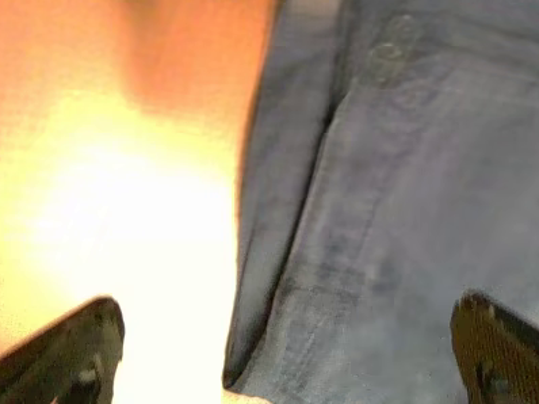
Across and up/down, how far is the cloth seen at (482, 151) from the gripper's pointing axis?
0.105 meters to the right / 0.026 meters down

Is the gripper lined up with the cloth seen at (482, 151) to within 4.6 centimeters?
no

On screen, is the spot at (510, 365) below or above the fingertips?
below

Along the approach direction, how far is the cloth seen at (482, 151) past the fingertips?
about 0.143 meters

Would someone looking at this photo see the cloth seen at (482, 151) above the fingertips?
yes

